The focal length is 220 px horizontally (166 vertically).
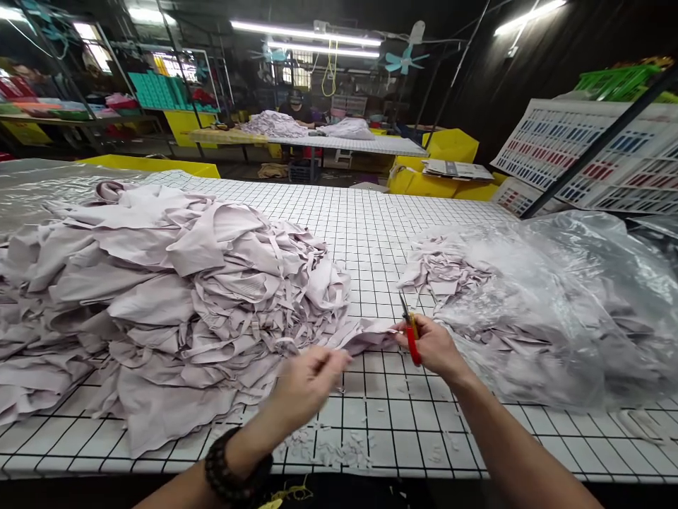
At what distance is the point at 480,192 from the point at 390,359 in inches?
70.38

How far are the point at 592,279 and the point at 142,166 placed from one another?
212.6cm

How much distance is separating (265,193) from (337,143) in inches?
70.46

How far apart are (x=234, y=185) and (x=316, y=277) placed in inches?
36.32

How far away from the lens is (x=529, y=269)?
502 mm

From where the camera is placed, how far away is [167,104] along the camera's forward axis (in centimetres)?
350.6

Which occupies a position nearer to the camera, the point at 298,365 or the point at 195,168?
the point at 298,365

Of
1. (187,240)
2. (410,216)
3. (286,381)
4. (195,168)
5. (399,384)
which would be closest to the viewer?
(286,381)

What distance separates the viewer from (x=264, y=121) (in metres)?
2.28

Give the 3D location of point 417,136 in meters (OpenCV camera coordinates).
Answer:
(1.017, -2.038, 2.916)

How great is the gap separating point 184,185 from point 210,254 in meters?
0.96

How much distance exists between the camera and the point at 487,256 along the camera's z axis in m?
0.58

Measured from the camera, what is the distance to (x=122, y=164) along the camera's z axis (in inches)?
55.41

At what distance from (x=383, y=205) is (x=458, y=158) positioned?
154.0cm

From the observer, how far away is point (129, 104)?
89.30 inches

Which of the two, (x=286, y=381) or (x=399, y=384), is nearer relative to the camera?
(x=286, y=381)

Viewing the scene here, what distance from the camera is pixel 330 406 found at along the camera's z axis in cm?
35.8

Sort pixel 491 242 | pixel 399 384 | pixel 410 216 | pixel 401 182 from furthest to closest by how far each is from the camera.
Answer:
pixel 401 182 > pixel 410 216 > pixel 491 242 > pixel 399 384

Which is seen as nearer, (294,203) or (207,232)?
(207,232)

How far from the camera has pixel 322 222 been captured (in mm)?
891

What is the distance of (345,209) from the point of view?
1.00m

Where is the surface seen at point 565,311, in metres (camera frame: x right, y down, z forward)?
(0.377, 0.126, 0.371)

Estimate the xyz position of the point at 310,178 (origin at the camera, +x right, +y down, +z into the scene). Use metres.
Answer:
(-0.333, -1.161, 2.542)
